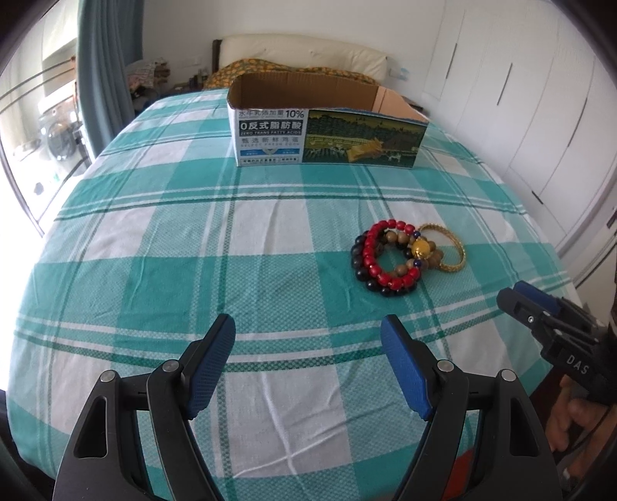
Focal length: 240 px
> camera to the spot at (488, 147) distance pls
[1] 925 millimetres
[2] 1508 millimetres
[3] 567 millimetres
2
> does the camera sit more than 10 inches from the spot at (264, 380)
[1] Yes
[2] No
2
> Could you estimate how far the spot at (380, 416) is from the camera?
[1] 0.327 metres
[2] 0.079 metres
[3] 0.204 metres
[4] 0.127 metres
4
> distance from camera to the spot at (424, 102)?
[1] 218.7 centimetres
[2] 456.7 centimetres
1
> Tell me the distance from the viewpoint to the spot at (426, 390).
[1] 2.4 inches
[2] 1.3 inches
1
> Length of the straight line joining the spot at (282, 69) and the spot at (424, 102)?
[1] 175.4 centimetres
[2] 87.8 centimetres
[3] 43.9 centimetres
1
